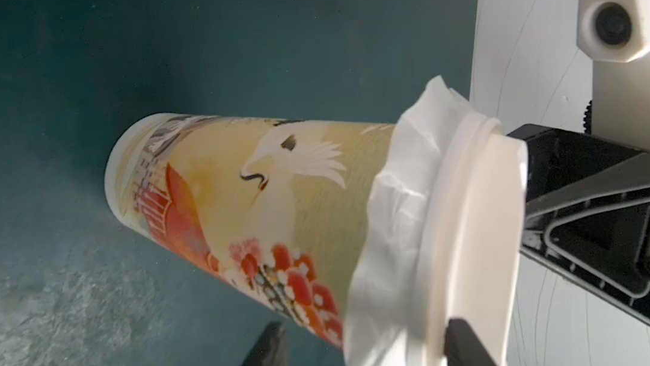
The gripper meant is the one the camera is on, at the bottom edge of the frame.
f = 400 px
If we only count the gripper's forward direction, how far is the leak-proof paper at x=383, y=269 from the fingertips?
approximately 1.0 centimetres
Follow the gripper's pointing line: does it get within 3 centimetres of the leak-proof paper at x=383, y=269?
yes
